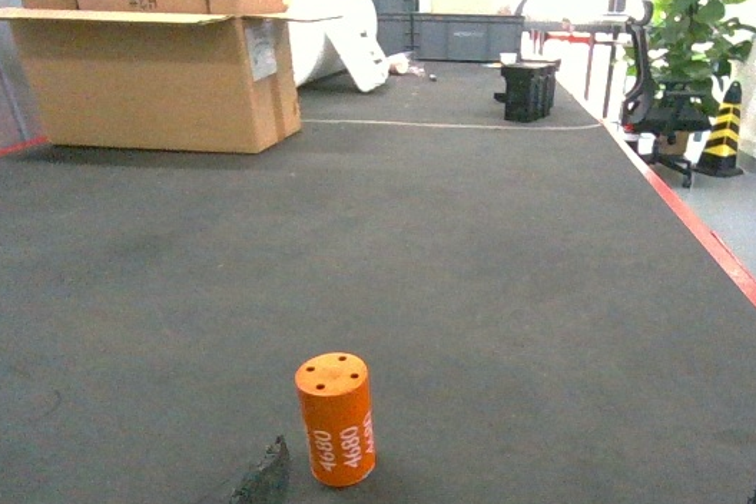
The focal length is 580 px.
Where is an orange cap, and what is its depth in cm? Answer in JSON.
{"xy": [335, 421], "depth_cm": 35.4}
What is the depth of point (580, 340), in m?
0.561
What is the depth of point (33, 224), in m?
0.812
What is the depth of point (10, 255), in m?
0.715
